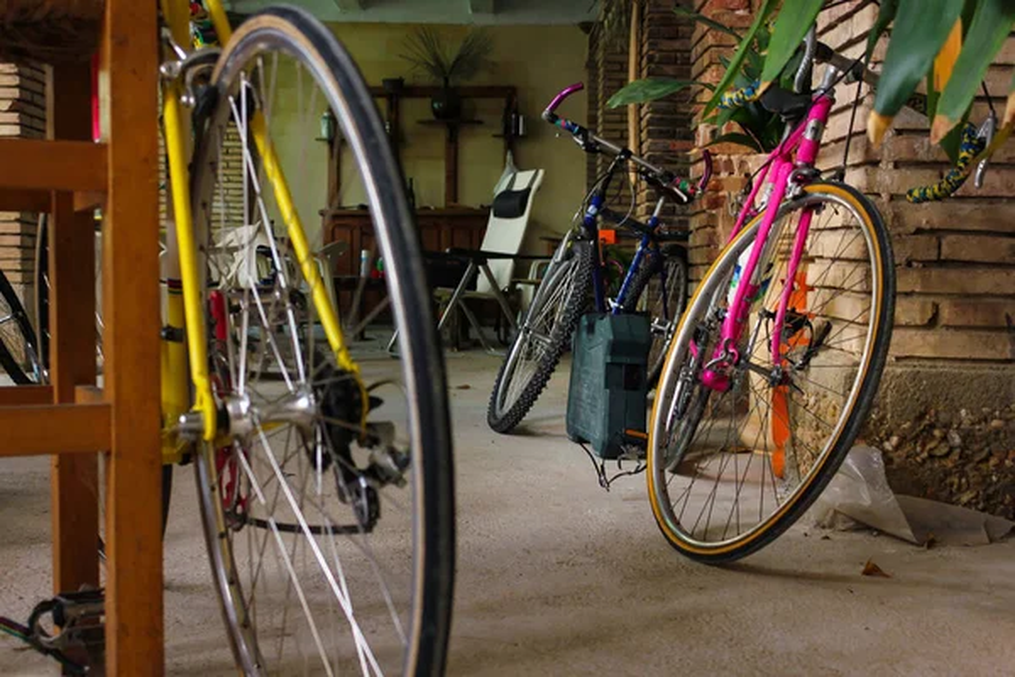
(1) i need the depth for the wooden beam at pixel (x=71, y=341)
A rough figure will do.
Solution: 1.7 metres
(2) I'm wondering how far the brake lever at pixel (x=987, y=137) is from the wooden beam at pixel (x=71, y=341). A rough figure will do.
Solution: 1.3 metres
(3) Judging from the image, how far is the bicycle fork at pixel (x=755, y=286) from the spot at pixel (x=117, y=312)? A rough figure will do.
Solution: 1.1 metres
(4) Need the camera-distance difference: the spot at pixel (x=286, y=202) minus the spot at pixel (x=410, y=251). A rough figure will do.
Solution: 0.2 metres
